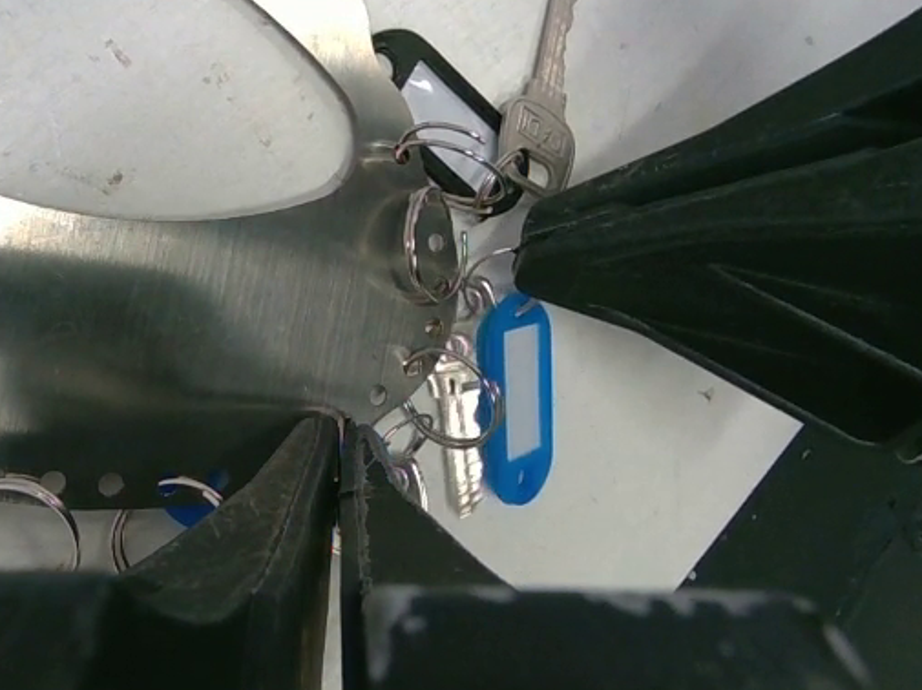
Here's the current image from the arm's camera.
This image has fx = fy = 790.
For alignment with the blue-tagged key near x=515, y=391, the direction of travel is right.
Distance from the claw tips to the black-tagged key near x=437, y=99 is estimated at 7.4 centimetres.
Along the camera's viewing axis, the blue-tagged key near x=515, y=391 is 18.1 centimetres out.
